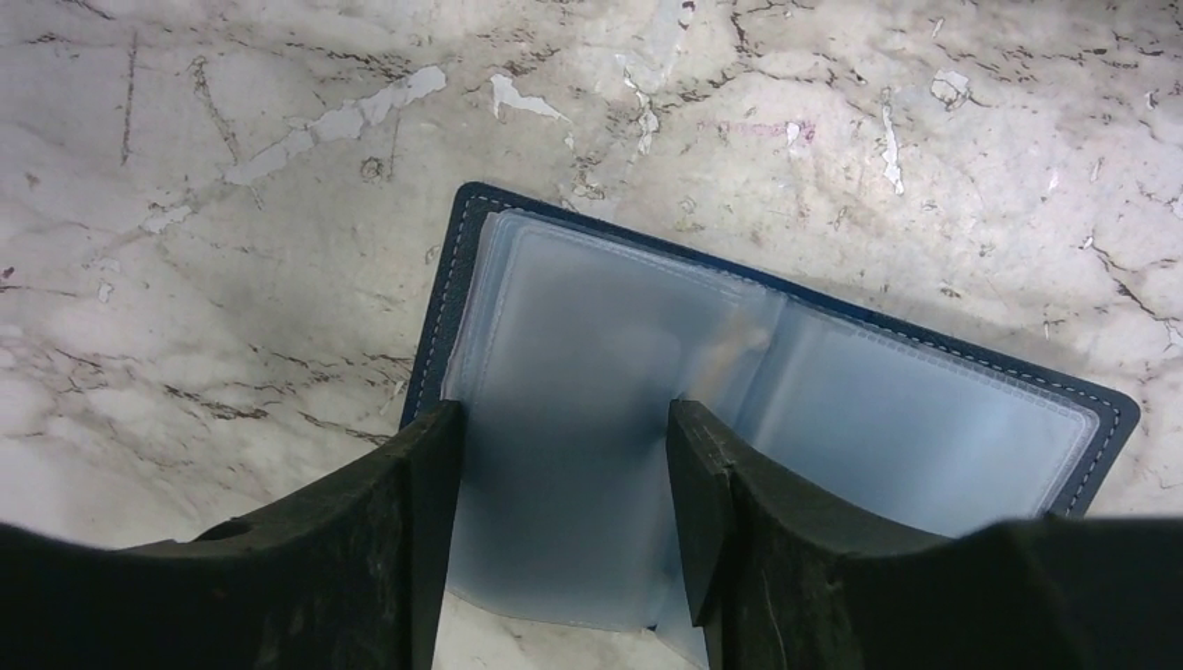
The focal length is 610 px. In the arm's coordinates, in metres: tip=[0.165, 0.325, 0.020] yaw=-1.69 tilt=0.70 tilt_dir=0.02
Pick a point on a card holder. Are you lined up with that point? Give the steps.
Card holder: pixel (593, 321)
Where the gripper would land if lowered vertically: (568, 413)
Error right in the image ≈ 0.006 m
Error up in the image ≈ 0.023 m
Image right, in the arm's axes = (cos(yaw), sin(yaw)) = (cos(-1.69), sin(-1.69)) = (-0.119, -0.993)
Image up, in the arm's axes = (-sin(yaw), cos(yaw)) = (0.993, -0.119)
Move = error right × image right + error up × image up = 0.006 × (-0.119, -0.993) + 0.023 × (0.993, -0.119) = (0.022, -0.009) m
New position = tip + move = (0.165, 0.325) + (0.022, -0.009) = (0.187, 0.316) m
Length of the move = √(0.022² + (-0.009)²) = 0.024 m
Lined up (within 0.02 m)? 0.024 ≥ 0.02, so no
